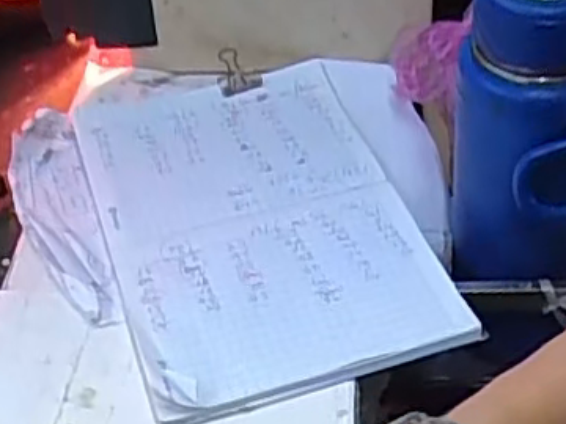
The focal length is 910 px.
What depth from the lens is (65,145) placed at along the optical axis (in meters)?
0.729

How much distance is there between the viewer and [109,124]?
73.6 centimetres

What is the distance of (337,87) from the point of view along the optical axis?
76.8 cm

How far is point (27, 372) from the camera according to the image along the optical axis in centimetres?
56.0

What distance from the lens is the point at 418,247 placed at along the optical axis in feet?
2.046

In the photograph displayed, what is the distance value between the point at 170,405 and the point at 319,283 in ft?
0.442

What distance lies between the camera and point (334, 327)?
0.566m

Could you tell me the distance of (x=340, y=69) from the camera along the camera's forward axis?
2.572 feet

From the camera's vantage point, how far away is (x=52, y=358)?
56.9 cm

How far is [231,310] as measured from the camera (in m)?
0.581

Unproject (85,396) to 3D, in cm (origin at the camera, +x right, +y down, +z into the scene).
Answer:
(-11.7, 11.1, 54.4)

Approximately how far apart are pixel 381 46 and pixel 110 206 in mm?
288

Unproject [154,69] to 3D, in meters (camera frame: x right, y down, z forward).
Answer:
(-0.107, -0.117, 0.808)

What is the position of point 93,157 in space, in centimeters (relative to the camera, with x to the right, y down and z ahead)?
(-14.2, -3.8, 71.5)
